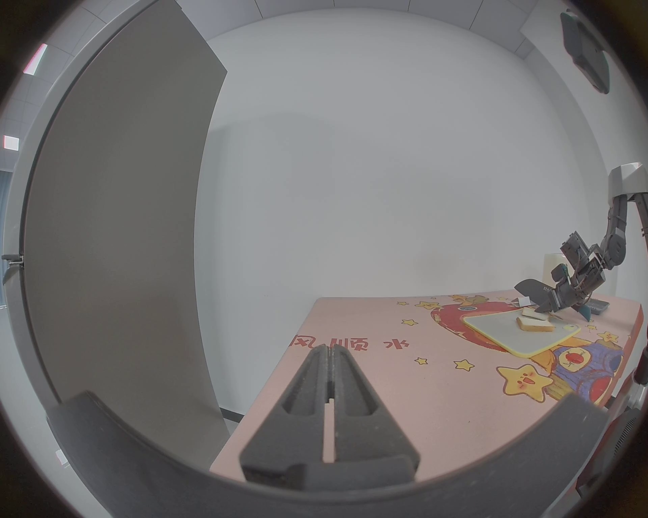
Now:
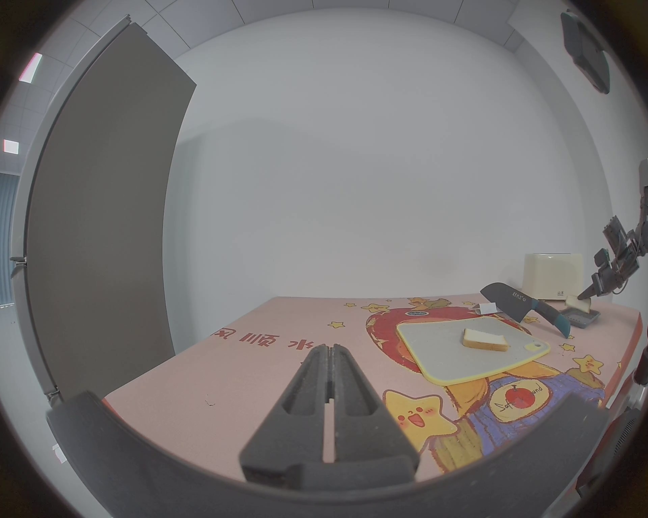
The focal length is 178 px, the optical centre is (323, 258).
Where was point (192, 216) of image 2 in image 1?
[221, 212]
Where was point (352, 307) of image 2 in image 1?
[407, 305]
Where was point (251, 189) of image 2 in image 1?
[291, 185]
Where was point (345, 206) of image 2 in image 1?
[391, 206]
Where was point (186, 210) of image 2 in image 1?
[213, 206]
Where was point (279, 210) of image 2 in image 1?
[324, 208]
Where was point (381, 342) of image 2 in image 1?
[461, 333]
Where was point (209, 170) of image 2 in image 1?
[240, 163]
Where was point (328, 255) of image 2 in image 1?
[375, 254]
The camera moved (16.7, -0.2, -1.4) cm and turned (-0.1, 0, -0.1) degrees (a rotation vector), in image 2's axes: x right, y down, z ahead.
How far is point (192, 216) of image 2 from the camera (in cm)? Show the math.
In image 1: (221, 212)
Lens distortion: too large to triangulate
Depth by eye: about 68.3 cm
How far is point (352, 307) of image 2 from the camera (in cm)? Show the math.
In image 1: (407, 305)
Lens distortion: too large to triangulate
Depth by eye: about 50.9 cm
